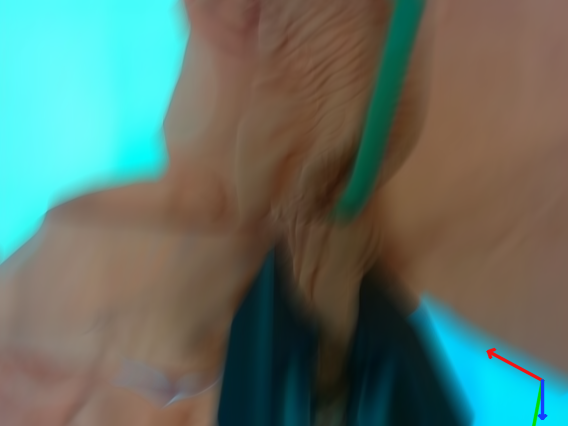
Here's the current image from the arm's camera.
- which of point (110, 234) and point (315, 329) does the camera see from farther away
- Point (110, 234).
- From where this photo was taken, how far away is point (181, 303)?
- Approximately 9.0 cm.
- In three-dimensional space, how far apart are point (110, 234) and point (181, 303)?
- Approximately 3.1 cm.
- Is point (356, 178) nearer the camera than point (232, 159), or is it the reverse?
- Point (356, 178).
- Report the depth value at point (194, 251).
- Approximately 9.4 cm.
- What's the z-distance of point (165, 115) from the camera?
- Approximately 11.1 cm.
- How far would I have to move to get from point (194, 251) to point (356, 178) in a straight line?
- Approximately 4.8 cm.
